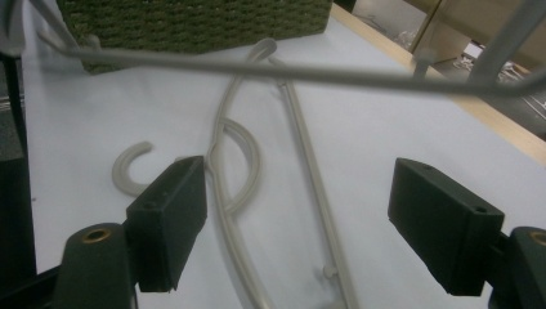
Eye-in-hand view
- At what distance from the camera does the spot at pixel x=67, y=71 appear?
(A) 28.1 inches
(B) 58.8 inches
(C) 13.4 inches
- (C)
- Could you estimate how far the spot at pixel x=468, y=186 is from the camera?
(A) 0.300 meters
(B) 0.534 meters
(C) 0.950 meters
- (A)
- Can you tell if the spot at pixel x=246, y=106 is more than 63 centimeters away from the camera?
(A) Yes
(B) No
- (B)
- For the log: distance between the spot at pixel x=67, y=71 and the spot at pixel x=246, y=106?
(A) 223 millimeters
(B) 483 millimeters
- (A)
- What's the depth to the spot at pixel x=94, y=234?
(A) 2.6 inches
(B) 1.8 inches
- (A)
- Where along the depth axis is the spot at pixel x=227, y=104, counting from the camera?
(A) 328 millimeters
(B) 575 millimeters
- (A)
